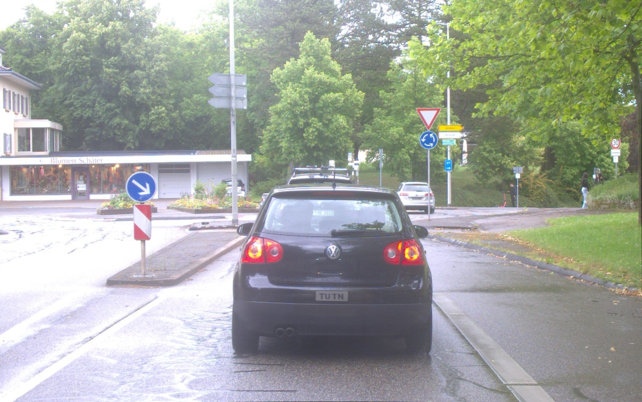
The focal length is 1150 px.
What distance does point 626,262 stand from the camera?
1840 cm

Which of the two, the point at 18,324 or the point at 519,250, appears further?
the point at 519,250

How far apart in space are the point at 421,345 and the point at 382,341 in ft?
1.14

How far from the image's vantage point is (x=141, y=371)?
9156 millimetres

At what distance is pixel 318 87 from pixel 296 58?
827 cm

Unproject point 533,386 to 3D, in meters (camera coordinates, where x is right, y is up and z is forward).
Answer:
(1.62, -1.41, 8.63)

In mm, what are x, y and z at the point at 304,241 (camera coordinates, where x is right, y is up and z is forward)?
(-121, -360, 9288)

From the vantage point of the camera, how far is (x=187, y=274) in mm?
16608

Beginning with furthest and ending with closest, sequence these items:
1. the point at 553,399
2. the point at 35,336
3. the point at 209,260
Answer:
the point at 209,260, the point at 35,336, the point at 553,399

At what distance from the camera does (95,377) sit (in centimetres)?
871

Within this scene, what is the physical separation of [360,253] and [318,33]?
6554 centimetres

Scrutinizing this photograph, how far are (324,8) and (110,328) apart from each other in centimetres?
6985

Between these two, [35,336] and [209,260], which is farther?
[209,260]

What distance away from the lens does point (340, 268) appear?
918 centimetres

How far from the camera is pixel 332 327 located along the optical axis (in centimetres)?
913

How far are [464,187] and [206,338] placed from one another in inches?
2673

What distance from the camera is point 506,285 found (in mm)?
16759

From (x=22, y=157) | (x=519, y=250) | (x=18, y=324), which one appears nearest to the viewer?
(x=18, y=324)

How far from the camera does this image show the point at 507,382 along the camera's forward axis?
875 centimetres

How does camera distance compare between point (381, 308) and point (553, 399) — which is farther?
point (381, 308)

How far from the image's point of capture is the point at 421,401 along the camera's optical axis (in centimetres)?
805

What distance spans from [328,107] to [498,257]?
5036cm

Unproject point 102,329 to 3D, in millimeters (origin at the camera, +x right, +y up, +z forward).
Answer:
(-2179, -1320, 11547)
